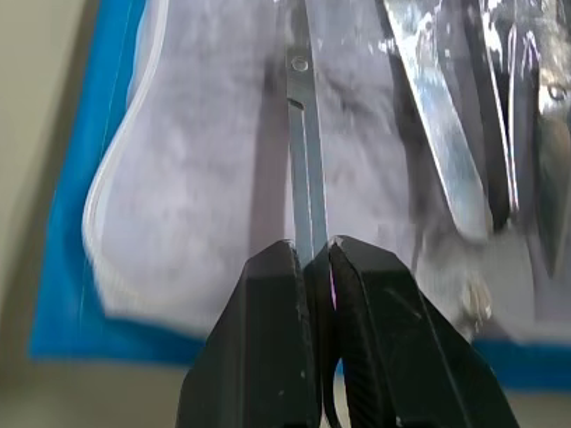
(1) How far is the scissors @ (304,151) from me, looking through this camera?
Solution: Depth: 11.5 centimetres.
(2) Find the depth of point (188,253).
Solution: That's 12.2 centimetres.
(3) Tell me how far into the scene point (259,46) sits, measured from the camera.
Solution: Depth: 13.9 centimetres.
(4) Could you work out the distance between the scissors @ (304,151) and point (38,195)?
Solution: I'd say 6.5 centimetres.
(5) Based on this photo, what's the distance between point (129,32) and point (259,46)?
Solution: Somewhere around 3.3 centimetres.
